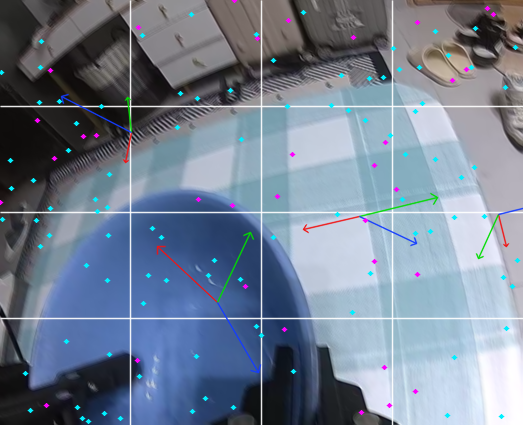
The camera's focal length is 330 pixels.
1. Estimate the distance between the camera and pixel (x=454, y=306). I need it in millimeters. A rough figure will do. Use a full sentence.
In this image, the depth of pixel (x=454, y=306) is roughly 228 mm.
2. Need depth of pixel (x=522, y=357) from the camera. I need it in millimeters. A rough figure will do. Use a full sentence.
The distance from the camera to pixel (x=522, y=357) comes out to 181 mm.
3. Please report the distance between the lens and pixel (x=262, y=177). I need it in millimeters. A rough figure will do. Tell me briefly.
Pixel (x=262, y=177) has a depth from the camera of 388 mm.
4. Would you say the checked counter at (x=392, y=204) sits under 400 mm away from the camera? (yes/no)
Yes.
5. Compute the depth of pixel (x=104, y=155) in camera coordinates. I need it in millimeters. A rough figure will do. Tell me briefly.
Pixel (x=104, y=155) appears at a camera distance of 1607 mm.
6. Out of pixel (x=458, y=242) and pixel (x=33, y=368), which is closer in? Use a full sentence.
Looking at pixel (x=458, y=242) and pixel (x=33, y=368), the camera sits closer to pixel (x=33, y=368).
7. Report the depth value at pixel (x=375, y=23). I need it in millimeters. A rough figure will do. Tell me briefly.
In camera coordinates, pixel (x=375, y=23) has a depth of 1143 mm.
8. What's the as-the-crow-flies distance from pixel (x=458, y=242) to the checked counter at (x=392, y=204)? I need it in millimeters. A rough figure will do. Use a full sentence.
The Euclidean distance from pixel (x=458, y=242) to the checked counter at (x=392, y=204) measures 73 mm.
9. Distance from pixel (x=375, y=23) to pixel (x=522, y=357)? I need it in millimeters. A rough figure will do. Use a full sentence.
Measured point to point, pixel (x=522, y=357) and pixel (x=375, y=23) are 1335 mm apart.
